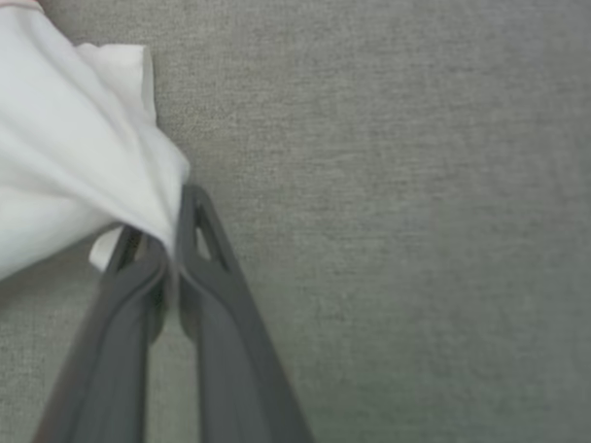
Q1. Which of pixel x=544, y=18 or pixel x=20, y=365 is the shorter distance from the camera?
A1. pixel x=20, y=365

Q2. Find the real distance, not the image one, between pixel x=544, y=18 and pixel x=20, y=365. Use inches.
A2. 8.2

Q3. Estimate the camera's range to pixel x=508, y=289. Use inches.
A3. 5.9

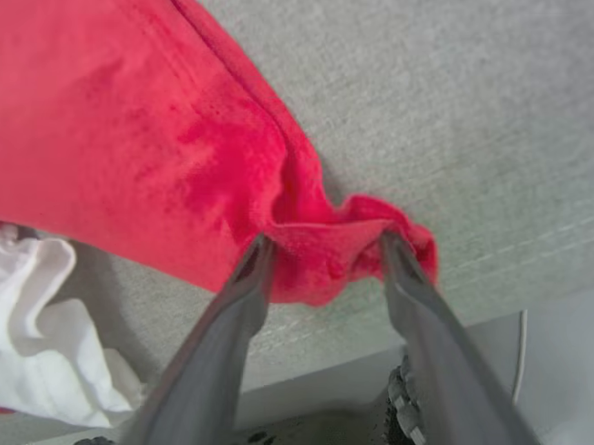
Q4. Find the real distance, not the image one, between pixel x=524, y=78 and pixel x=380, y=173. Use inches.
A4. 2.0

Q5. Estimate the camera's range to pixel x=524, y=78. Use inches.
A5. 3.4

